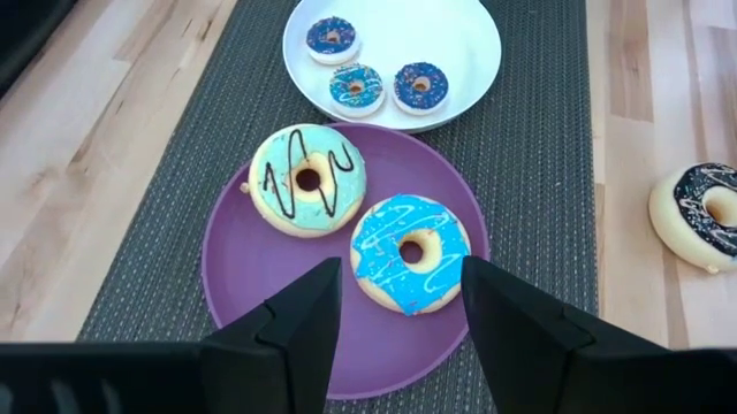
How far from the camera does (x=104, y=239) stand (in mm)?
283

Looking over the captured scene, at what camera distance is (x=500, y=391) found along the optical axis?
8.1 cm

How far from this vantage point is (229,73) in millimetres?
347

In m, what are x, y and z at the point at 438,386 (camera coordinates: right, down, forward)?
(0.044, 0.117, 0.246)

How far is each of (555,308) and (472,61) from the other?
1.061 ft

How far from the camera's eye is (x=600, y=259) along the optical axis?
28.2cm

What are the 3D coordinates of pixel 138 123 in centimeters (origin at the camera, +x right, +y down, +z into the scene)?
(-20.3, -7.7, 32.4)

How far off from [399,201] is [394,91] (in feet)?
0.369

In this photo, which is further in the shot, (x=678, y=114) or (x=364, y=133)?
(x=678, y=114)

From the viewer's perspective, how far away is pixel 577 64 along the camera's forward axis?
358mm

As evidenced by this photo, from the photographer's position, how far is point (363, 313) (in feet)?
0.842

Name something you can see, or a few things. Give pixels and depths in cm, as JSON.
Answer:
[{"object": "dark-iced donut", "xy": [704, 215], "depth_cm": 26.5}]

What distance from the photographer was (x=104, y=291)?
0.268m

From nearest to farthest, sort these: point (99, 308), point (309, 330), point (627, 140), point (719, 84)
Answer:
1. point (309, 330)
2. point (99, 308)
3. point (627, 140)
4. point (719, 84)

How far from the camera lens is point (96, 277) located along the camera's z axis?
271 millimetres

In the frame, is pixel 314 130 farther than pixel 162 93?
No

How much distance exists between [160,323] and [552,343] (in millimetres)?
272

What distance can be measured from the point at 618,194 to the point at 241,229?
0.988 feet
